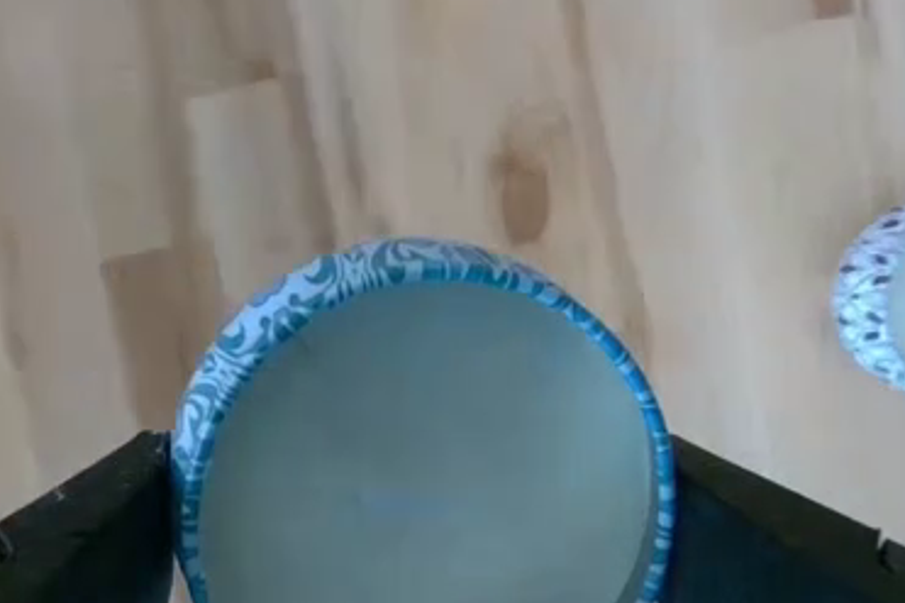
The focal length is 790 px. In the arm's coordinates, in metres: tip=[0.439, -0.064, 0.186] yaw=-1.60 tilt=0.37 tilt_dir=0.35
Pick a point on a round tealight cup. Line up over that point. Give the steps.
Round tealight cup: at (406, 489)
Spot straight below the gripper: (409, 486)
Error right in the picture ≈ 0.000 m
Error up in the picture ≈ 0.002 m
Picture right, in the arm's axes = (cos(yaw), sin(yaw)) = (cos(-1.60), sin(-1.60)) = (-0.029, -1.000)
Picture up, in the arm's axes = (-sin(yaw), cos(yaw)) = (1.000, -0.029)
Move = error right × picture right + error up × picture up = 0.000 × (-0.029, -1.000) + 0.002 × (1.000, -0.029) = (0.002, 0.000) m
Target = tip + move = (0.439, -0.064) + (0.002, 0.000) = (0.441, -0.064) m
Length of the move = √(0.002² + 0.000²) = 0.002 m
Lined up before moving (within 0.02 m)? 0.002 < 0.02, so yes
